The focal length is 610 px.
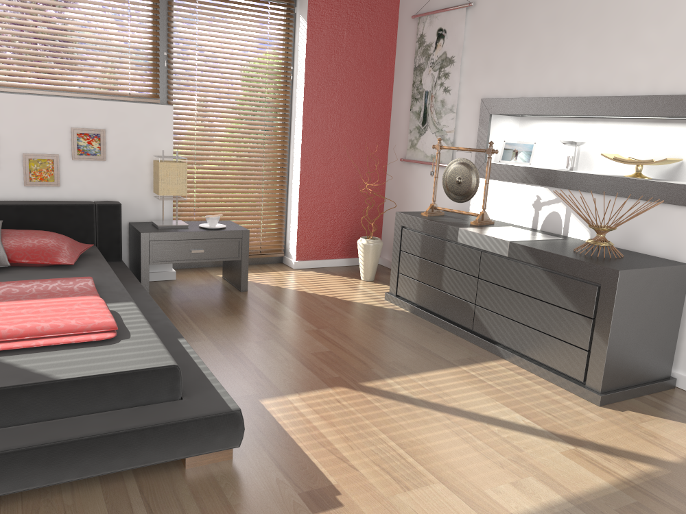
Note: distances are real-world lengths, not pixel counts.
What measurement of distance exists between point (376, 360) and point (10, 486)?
1.73 metres

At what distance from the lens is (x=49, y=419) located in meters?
1.87

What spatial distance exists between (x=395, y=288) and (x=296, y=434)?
6.34 feet

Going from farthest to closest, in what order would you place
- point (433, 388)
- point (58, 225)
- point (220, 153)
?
point (220, 153) > point (58, 225) > point (433, 388)

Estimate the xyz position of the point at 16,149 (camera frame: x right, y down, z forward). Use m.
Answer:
(-1.98, -0.65, 3.67)

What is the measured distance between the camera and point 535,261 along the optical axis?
9.75 feet

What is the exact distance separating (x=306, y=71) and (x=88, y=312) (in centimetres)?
282

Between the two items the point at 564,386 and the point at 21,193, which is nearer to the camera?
the point at 564,386

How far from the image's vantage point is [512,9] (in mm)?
3777

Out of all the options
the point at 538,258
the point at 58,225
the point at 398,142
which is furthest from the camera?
the point at 398,142

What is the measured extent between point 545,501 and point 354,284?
269 cm

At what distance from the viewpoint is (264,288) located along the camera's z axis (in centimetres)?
421

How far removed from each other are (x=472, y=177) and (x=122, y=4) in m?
2.61

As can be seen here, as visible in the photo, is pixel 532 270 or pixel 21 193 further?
pixel 21 193

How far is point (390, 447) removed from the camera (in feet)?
7.22

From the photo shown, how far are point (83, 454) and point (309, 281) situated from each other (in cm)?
280

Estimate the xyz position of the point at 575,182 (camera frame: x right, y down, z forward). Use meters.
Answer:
(1.30, -0.41, 3.40)

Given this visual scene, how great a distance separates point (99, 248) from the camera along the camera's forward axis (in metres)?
3.85

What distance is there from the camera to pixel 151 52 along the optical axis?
420cm

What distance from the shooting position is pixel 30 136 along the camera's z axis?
3.70 meters

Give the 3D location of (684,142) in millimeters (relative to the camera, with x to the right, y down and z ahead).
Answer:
(1749, -584, 3121)

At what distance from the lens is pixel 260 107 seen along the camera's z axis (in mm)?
4704

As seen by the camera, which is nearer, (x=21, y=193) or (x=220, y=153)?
(x=21, y=193)
